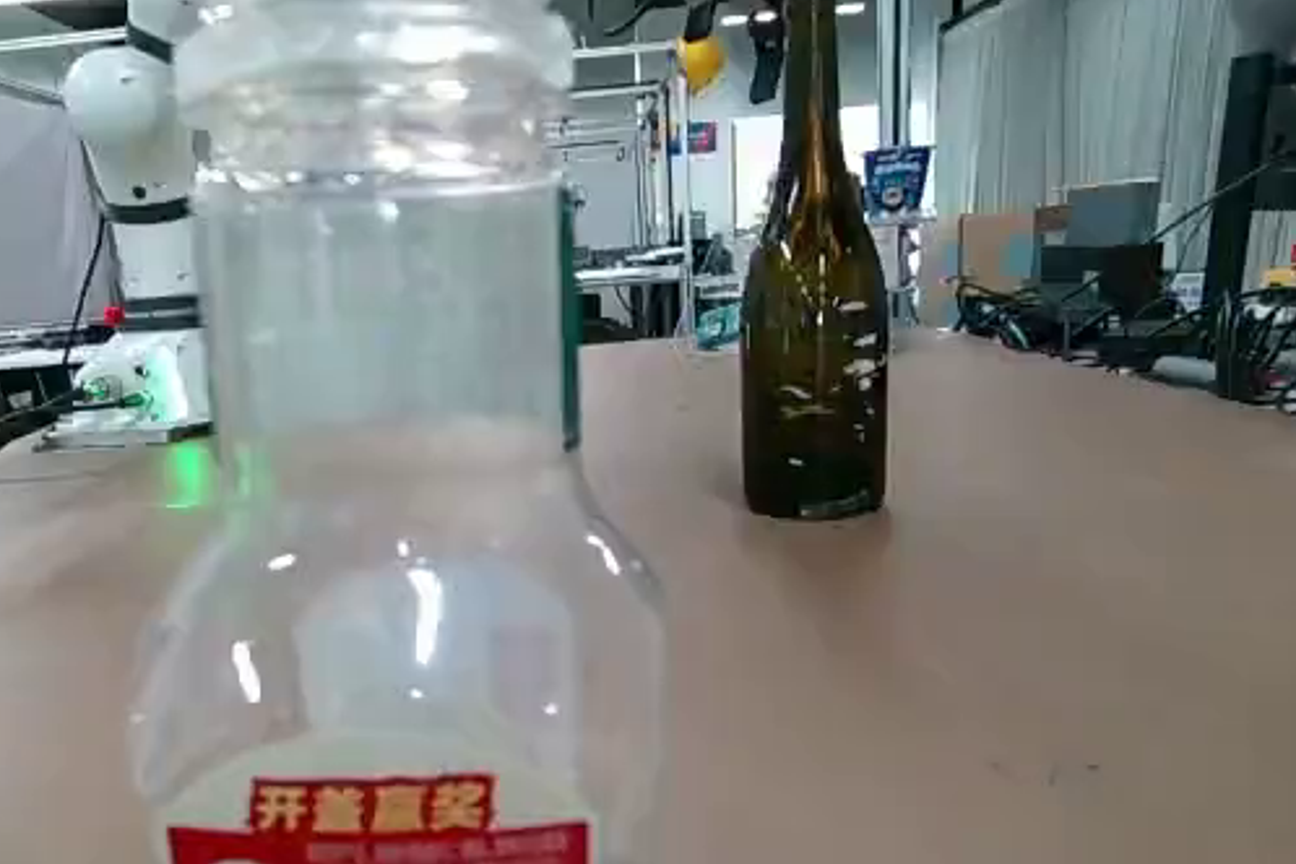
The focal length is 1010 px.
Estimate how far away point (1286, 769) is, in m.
0.301
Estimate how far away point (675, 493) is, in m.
0.686
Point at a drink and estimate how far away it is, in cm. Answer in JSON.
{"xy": [399, 719], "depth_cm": 9.5}
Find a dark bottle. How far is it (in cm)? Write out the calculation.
Position in the image: (815, 300)
Opposite edges: (756, 253), (875, 253)
Size in pixels = 875 - 756 = 119 px
Actual size ~ 6.7 cm
Depth = focal length * actual size / size in pixels = 1010 * 6.7 / 119 = 56.9 cm
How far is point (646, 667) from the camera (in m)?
0.113
